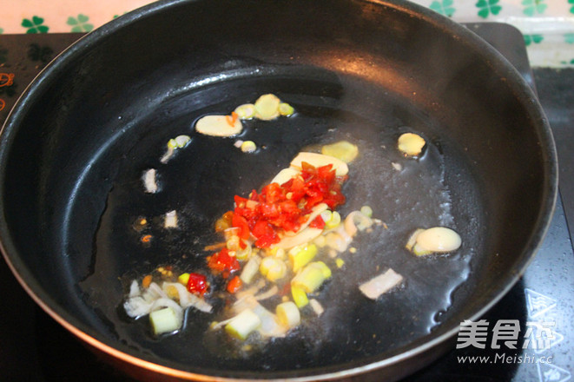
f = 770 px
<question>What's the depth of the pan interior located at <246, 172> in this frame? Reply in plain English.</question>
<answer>Close to 43.0 centimetres.</answer>
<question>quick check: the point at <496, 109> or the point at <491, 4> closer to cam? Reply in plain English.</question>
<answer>The point at <496, 109> is closest.</answer>
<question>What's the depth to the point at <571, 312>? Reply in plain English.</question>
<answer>Maybe 36.7 centimetres.</answer>
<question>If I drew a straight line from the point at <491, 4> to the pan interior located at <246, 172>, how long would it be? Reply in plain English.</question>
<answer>That's roughly 22.1 centimetres.</answer>
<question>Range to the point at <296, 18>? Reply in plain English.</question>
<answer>47.5 centimetres, roughly.</answer>
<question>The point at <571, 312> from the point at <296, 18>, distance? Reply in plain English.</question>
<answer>Just about 23.5 centimetres.</answer>
